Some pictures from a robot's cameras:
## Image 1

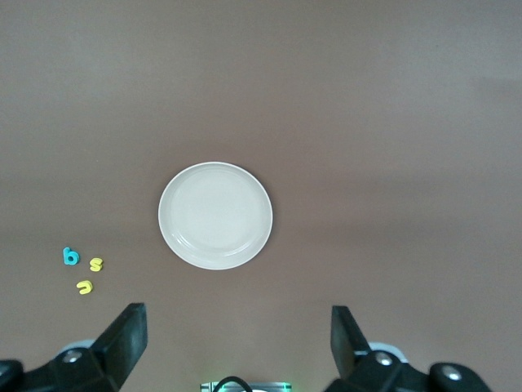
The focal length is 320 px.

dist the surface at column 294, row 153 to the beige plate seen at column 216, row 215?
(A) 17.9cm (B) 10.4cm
A
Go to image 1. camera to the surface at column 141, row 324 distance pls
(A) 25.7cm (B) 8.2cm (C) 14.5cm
C
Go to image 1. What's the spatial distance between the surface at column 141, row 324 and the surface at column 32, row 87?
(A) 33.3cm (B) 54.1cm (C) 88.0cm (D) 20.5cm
B
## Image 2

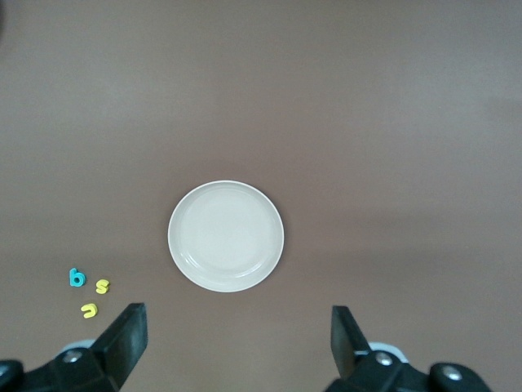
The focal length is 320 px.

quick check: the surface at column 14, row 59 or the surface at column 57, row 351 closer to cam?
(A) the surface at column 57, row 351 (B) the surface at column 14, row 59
B
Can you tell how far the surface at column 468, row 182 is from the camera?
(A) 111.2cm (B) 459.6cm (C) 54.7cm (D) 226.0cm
C
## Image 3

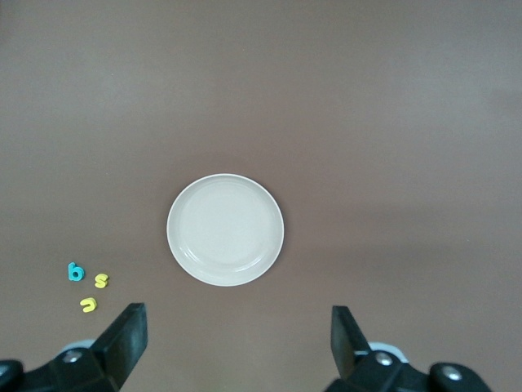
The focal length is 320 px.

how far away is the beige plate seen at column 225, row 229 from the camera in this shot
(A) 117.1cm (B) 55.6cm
B
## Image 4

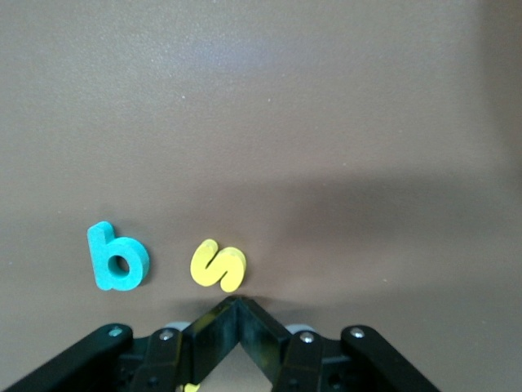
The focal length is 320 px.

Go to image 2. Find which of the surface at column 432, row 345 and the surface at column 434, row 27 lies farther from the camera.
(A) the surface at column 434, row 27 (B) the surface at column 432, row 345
B
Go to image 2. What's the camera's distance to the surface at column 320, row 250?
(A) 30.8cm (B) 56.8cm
B
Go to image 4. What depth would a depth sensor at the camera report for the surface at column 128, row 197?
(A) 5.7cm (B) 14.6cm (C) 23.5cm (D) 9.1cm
B
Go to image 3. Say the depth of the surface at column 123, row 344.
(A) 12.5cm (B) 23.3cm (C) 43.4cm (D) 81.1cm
A
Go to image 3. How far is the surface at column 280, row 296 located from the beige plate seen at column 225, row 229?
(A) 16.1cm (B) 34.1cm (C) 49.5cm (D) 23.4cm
A
